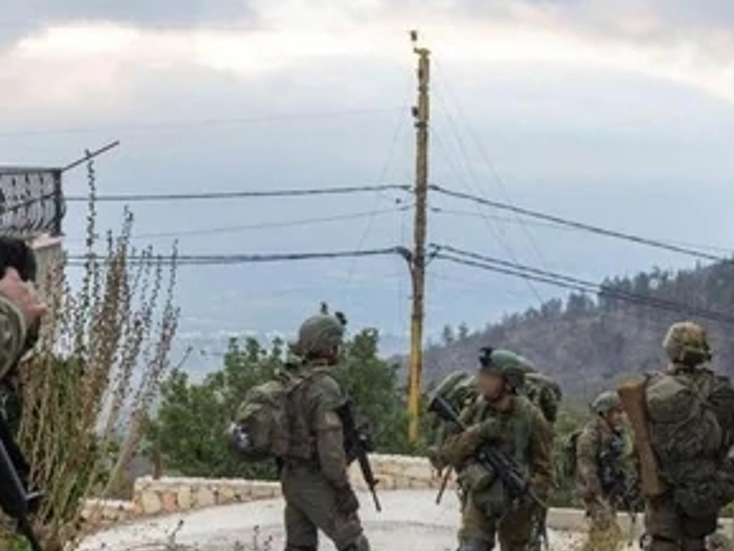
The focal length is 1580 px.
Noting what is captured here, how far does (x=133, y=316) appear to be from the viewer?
31.3 ft

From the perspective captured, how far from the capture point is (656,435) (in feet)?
31.5

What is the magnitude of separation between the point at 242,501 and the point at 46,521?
9555 millimetres

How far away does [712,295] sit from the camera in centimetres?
6482

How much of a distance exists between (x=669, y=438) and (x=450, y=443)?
1.30 metres

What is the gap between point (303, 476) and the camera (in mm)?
9154

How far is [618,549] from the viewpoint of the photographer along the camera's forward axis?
8213 millimetres

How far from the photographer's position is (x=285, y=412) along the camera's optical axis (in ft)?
30.0

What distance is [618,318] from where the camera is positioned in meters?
72.2

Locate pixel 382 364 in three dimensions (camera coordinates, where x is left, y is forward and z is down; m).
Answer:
(-0.24, 25.96, 1.46)

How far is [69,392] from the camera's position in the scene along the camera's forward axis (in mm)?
9121

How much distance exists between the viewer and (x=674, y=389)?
9633 mm

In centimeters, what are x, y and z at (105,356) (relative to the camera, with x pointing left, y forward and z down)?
(157, 936, 49)

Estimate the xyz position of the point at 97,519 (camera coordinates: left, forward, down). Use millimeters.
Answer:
(2123, 12275, 1924)

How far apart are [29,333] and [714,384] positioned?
7.01m
